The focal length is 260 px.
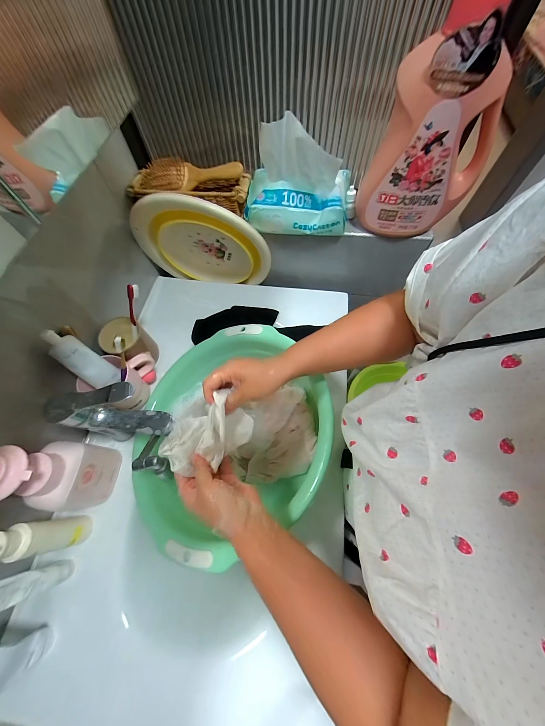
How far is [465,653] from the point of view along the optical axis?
0.453 feet

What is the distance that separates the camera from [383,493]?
234 millimetres

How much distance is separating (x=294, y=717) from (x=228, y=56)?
0.96 m

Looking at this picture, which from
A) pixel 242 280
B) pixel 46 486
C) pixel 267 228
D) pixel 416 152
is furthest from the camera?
pixel 242 280

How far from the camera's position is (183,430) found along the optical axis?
348mm

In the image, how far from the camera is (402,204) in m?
0.45

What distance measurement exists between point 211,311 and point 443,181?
497 millimetres

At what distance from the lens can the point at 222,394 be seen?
323 millimetres

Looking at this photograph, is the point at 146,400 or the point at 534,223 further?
the point at 146,400

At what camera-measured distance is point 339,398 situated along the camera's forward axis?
1.709 ft

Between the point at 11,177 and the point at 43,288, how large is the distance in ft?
0.80

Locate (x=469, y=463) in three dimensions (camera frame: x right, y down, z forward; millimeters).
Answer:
(145, 74, 187)

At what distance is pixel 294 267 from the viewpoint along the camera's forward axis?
0.62 metres

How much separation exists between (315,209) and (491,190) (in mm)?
1601

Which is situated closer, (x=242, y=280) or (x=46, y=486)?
(x=46, y=486)

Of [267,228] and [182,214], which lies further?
[267,228]

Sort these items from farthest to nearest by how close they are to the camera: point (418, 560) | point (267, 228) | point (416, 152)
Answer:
point (267, 228)
point (416, 152)
point (418, 560)

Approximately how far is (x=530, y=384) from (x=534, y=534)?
0.09 metres

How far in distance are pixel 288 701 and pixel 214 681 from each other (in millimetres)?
107

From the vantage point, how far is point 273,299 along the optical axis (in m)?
0.62

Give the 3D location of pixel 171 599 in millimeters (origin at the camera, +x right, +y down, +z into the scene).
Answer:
(-167, 391, 422)

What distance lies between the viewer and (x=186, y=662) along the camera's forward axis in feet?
1.23

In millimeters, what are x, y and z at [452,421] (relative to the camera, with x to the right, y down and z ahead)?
(144, 47, 205)
